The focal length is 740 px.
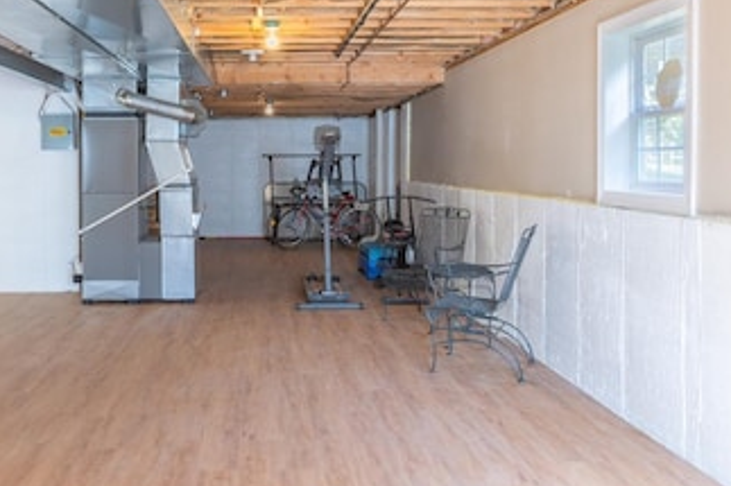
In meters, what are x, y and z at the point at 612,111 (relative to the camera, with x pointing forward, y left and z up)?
(4.29, -1.36, 0.75)

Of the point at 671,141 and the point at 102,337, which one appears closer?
the point at 671,141

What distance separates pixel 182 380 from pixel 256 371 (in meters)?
0.48

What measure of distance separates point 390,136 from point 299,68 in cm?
418

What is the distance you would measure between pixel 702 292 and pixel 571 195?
1631 mm

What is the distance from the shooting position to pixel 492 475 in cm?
321

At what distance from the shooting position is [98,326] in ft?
18.8

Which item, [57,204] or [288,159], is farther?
[288,159]

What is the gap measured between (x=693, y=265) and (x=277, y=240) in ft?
28.4

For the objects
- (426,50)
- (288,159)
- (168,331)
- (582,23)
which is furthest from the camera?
(288,159)

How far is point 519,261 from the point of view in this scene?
481cm

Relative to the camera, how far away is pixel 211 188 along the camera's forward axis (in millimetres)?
12549

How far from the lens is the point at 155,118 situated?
6.22 meters

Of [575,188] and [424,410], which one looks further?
[575,188]

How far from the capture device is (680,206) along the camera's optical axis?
3611mm

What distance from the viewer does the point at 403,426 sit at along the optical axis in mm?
3756

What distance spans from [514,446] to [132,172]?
13.7 feet

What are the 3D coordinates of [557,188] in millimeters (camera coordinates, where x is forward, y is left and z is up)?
(5010, -1228, 373)

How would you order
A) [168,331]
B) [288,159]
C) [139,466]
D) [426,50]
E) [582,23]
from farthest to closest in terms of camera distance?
[288,159] > [426,50] > [168,331] > [582,23] > [139,466]

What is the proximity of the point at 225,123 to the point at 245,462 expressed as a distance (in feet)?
32.5

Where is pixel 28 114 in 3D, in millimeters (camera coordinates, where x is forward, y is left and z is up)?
(7001, 3417, 1298)

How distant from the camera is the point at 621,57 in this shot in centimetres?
426

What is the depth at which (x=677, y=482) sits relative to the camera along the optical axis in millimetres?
3216
